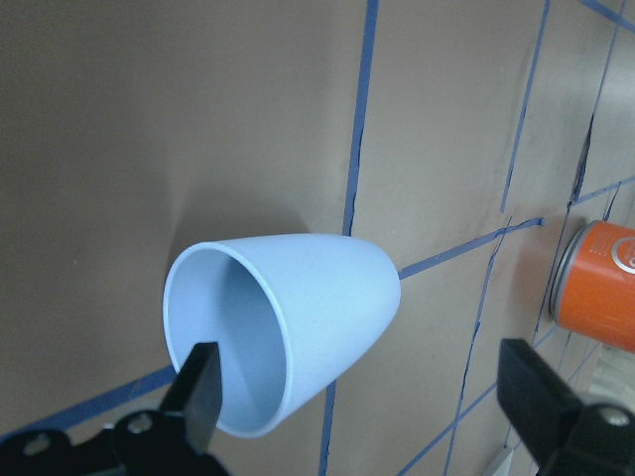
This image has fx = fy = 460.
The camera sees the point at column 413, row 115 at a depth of 30.5 centimeters.
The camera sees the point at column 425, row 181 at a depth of 34.3 centimeters.
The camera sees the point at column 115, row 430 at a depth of 9.6 centimeters.
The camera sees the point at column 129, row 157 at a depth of 17.7 centimeters.
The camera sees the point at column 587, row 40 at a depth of 49.7 centimeters.
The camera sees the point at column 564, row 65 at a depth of 47.0 centimeters.
